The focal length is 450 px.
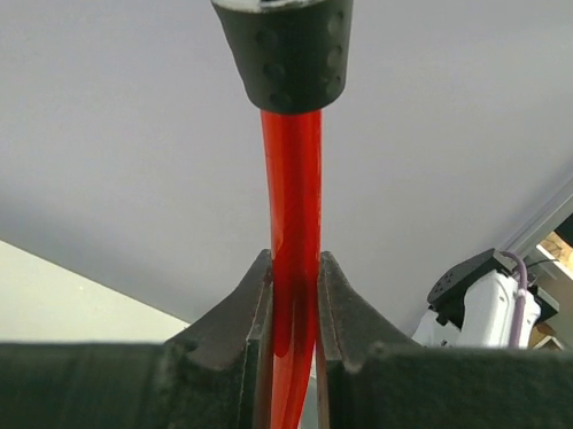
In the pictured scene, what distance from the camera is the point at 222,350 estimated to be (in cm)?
7.0

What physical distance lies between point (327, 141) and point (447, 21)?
0.23m

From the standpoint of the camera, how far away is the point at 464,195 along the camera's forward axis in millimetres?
715

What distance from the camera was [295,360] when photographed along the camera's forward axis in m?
0.13

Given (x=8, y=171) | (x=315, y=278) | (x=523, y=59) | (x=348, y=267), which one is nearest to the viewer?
(x=315, y=278)

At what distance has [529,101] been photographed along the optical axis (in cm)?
64.0

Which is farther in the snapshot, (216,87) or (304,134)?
(216,87)

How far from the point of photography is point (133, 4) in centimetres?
56.3

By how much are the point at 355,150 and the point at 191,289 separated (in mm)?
383

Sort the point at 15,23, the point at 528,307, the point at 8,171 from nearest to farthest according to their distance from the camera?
the point at 528,307 → the point at 15,23 → the point at 8,171

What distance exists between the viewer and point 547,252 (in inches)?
37.02

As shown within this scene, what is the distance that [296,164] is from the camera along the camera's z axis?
0.09m

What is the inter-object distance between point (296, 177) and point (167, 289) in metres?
0.75

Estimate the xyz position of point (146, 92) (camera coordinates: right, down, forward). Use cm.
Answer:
(-19.4, -17.0, 62.3)

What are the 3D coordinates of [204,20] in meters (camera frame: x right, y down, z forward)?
(-0.106, -0.253, 0.576)

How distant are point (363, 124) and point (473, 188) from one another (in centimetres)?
22.4

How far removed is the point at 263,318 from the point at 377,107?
57.9 cm

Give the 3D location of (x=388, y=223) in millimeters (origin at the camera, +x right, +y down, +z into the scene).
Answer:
(169, 14, 731)

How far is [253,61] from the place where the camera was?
78 millimetres

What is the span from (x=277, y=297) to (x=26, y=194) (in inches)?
27.06

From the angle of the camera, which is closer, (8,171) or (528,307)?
(528,307)

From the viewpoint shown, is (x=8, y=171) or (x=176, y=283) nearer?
(x=8, y=171)

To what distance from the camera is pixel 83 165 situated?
26.40 inches
